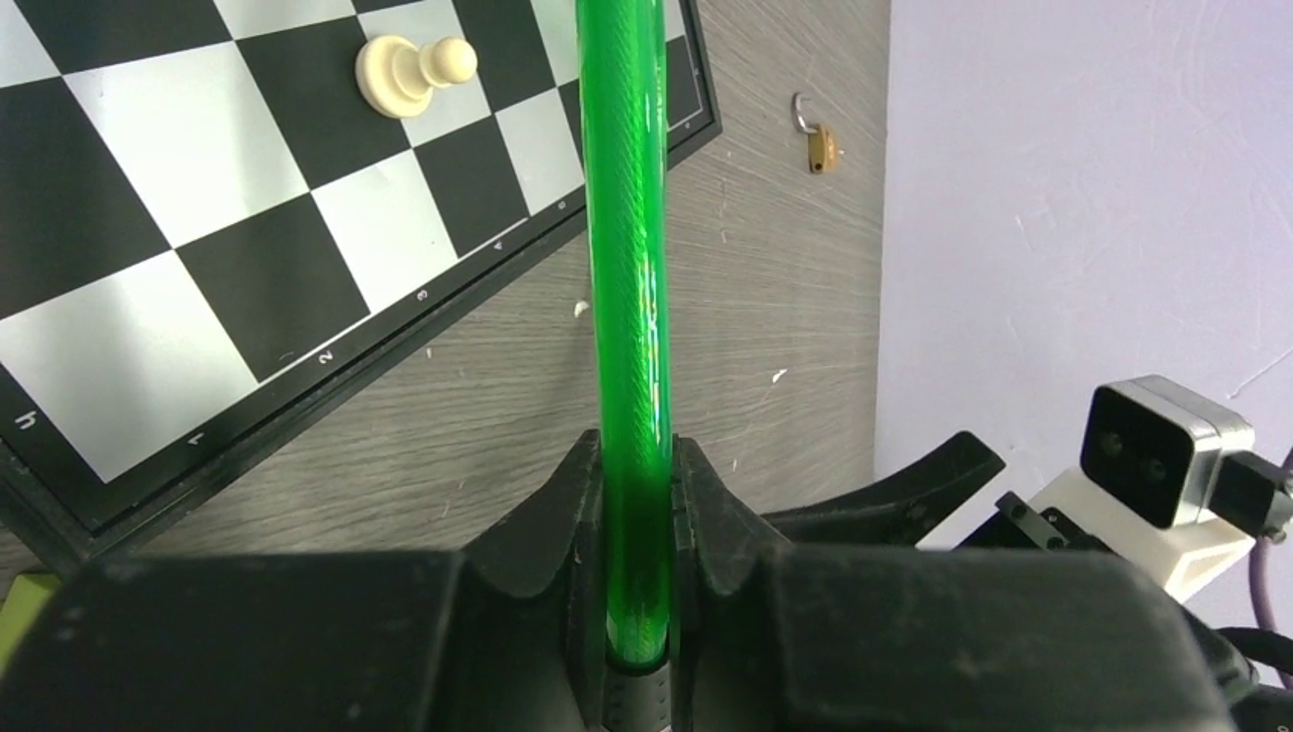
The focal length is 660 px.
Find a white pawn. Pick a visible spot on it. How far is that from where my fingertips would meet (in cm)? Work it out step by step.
Where the fingertips would meet: pixel (632, 449), depth ~ 14.9 cm
White pawn: pixel (401, 72), depth ~ 17.1 cm
Ahead = object depth - fingertip depth = 17.1 - 14.9 = 2.2 cm
Right of the fingertips ~ -6.1 cm
Down from the fingertips ~ -9.5 cm
Straight-line distance = sqrt(ahead**2 + right**2 + down**2) = sqrt(2.2**2 + (-6.1)**2 + (-9.5)**2) = 11.5 cm
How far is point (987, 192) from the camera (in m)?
0.679
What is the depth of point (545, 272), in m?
0.270
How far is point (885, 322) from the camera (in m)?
0.734
